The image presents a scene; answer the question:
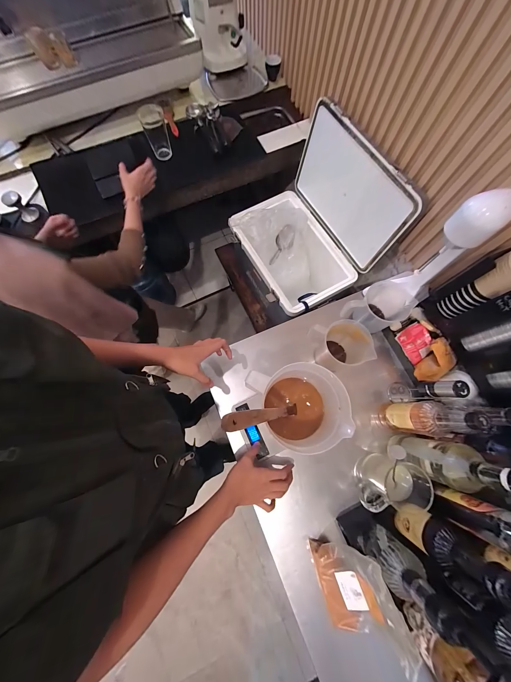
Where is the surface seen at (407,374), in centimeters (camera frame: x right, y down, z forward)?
(43.2, 9.4, 67.8)

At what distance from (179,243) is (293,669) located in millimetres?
2155

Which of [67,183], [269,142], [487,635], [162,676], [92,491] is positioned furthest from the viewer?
[162,676]

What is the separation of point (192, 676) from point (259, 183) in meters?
2.399

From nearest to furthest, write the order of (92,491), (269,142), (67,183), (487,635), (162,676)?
(92,491), (487,635), (67,183), (269,142), (162,676)

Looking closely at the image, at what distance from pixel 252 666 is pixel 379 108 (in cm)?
216.2

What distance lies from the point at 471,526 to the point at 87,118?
5.022 feet

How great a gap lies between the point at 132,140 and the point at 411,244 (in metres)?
1.030

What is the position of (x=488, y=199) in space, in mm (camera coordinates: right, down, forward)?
(407, -248, 417)

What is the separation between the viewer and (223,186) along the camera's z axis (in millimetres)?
903

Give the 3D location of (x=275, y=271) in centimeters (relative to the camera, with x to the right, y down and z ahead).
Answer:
(8.0, -27.7, 95.7)

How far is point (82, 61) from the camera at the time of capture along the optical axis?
2.285 ft

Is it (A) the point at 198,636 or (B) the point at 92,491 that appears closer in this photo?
(B) the point at 92,491

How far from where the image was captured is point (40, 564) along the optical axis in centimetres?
18.2

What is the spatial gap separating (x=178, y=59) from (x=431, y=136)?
802 millimetres

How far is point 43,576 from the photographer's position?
18.3 cm

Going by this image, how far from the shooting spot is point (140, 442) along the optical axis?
0.338 m

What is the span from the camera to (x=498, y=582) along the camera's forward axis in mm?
348

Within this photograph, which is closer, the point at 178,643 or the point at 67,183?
the point at 67,183

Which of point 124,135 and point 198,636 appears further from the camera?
point 198,636

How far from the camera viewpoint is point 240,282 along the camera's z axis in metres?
1.238

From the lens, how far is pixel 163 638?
1.153m

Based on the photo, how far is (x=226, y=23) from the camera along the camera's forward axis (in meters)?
0.892
